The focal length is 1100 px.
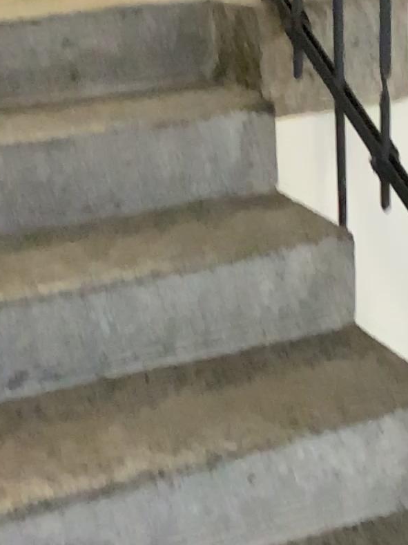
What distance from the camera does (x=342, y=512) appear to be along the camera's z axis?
4.71 feet

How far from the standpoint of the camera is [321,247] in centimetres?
171

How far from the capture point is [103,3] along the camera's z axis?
7.06 feet

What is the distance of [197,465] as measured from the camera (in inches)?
54.0

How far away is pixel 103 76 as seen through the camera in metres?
2.08

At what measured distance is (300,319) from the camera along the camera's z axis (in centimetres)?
169

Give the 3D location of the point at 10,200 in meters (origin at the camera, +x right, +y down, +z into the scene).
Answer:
(-0.31, -0.11, 1.79)

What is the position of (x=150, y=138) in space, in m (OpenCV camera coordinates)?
(-0.09, -0.22, 1.86)

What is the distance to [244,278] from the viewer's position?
164 cm

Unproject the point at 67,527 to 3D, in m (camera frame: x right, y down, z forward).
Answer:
(-0.16, 0.31, 1.31)

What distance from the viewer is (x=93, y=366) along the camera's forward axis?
1580 mm

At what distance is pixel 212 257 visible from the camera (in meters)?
1.66
